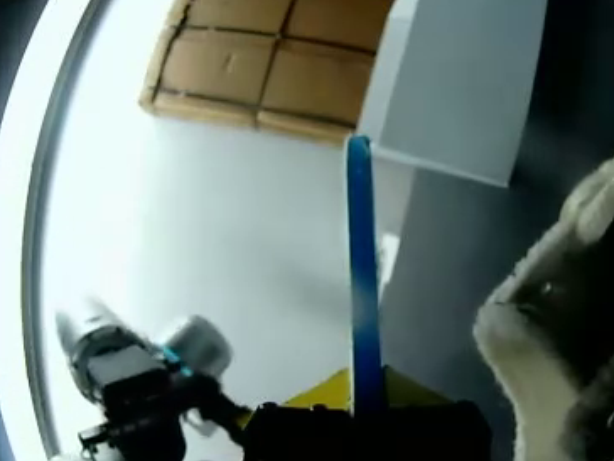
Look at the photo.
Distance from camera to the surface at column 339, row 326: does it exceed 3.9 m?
No
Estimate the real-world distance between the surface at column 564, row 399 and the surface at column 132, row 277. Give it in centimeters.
184.7 cm
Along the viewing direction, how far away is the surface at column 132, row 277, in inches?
64.6 in
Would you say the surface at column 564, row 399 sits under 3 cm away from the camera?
No
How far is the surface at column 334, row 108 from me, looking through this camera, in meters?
1.396 m
